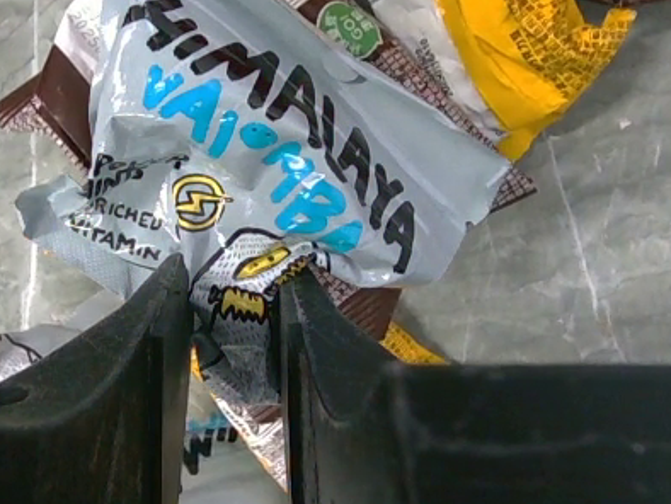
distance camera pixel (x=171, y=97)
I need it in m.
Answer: 0.120 meters
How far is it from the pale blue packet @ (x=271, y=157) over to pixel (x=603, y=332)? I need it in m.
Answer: 0.124 meters
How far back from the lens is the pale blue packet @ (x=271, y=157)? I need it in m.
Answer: 0.127 meters
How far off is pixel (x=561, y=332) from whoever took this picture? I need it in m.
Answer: 0.205 meters
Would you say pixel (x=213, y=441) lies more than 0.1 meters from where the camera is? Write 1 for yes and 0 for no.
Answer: 1
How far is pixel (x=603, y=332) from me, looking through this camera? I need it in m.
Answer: 0.203 meters
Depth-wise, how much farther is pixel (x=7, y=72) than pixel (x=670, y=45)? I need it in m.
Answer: 0.034 meters
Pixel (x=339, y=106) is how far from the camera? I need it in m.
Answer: 0.137 meters
